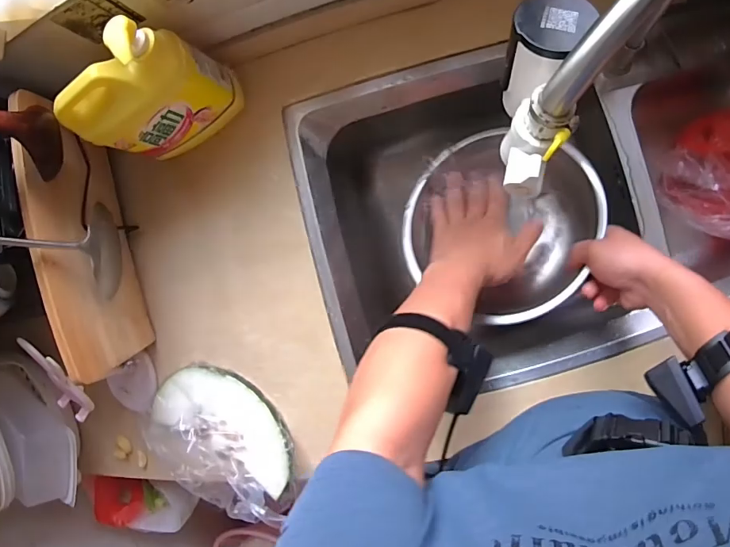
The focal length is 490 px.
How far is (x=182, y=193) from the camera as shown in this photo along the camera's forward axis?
0.618 m

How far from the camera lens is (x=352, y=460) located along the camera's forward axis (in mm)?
320

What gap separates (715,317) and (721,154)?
0.348 m

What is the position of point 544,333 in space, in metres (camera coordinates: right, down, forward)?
(0.224, 0.083, 0.593)

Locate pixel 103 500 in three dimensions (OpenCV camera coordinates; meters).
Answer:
(-0.538, 0.485, 0.813)

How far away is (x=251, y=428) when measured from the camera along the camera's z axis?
59.5 cm

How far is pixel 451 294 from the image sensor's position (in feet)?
1.444

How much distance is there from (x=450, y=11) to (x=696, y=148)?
392 millimetres

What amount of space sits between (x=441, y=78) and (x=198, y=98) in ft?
0.952

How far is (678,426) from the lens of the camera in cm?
33.3

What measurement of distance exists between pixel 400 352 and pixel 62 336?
0.341m

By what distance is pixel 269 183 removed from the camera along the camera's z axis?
0.585 m

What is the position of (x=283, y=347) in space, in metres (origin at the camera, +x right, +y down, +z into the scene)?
(-0.101, 0.093, 0.595)

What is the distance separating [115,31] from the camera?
351 millimetres

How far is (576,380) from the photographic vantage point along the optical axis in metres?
0.514

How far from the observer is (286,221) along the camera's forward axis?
1.923 ft
